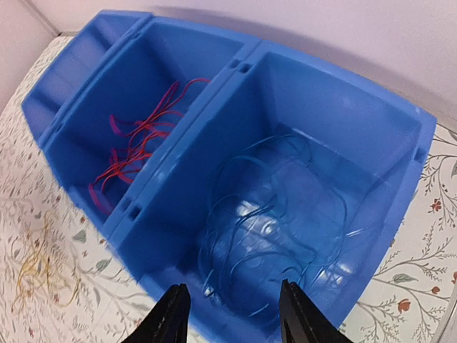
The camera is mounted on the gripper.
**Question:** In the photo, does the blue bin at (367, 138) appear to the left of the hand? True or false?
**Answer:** false

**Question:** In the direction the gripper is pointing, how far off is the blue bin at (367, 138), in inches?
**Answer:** 4.7 inches

